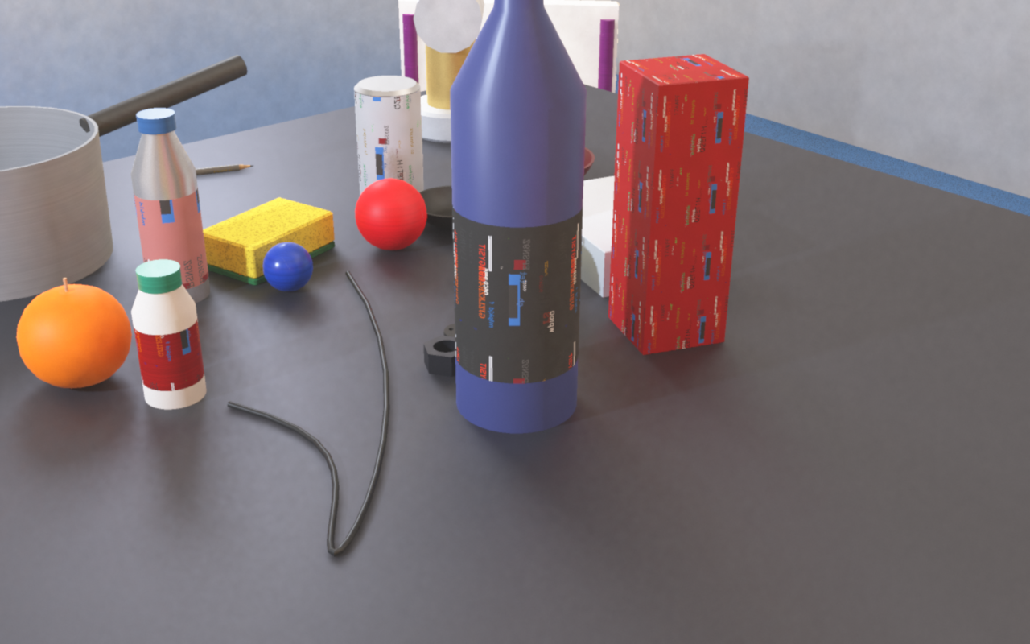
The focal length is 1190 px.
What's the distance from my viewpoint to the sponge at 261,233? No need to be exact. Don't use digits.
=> forty-two inches
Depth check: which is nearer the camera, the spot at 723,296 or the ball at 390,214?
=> the spot at 723,296
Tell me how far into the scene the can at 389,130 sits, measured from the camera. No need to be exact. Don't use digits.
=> forty-six inches
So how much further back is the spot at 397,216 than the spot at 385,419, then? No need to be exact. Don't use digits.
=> nine inches
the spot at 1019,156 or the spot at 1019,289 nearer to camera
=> the spot at 1019,289
